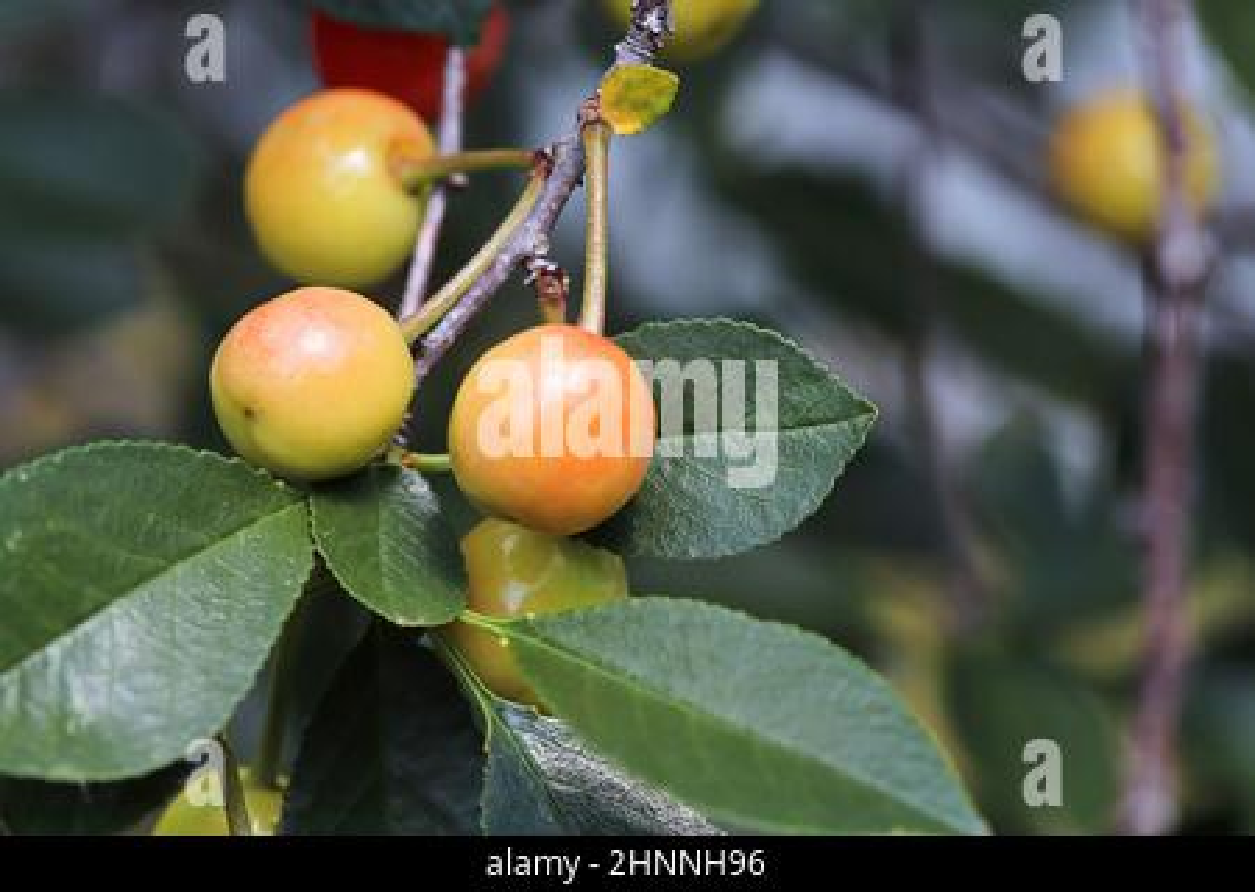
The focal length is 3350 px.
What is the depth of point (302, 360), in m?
0.302
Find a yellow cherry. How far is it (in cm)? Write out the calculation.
Position in the image: (313, 383)
Edges: (218, 422), (405, 344)
Size in the image = √((405 − 218)² + (422 − 344)²) = 203 px
Physical size ≈ 1.8 cm
Depth = focal length × physical size ÷ size in the image = 3350 × 1.8 ÷ 203 = 29.7 cm
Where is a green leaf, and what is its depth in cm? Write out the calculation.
Position in the image: (740, 717)
Edges: (500, 628), (980, 823)
Size in the image = √((980 − 500)² + (823 − 628)²) = 518 px
Physical size ≈ 4.3 cm
Depth = focal length × physical size ÷ size in the image = 3350 × 4.3 ÷ 518 = 27.8 cm
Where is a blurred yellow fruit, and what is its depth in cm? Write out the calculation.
Position in the image: (338, 188)
Edges: (308, 282), (366, 90)
Size in the image = √((366 − 308)² + (282 − 90)²) = 201 px
Physical size ≈ 2.1 cm
Depth = focal length × physical size ÷ size in the image = 3350 × 2.1 ÷ 201 = 35.0 cm
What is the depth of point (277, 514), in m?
0.305
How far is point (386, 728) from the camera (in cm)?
32.4
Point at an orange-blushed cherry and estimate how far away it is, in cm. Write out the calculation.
Position in the image: (553, 430)
Edges: (481, 508), (626, 352)
Size in the image = √((626 − 481)² + (508 − 352)²) = 213 px
Physical size ≈ 1.9 cm
Depth = focal length × physical size ÷ size in the image = 3350 × 1.9 ÷ 213 = 29.9 cm
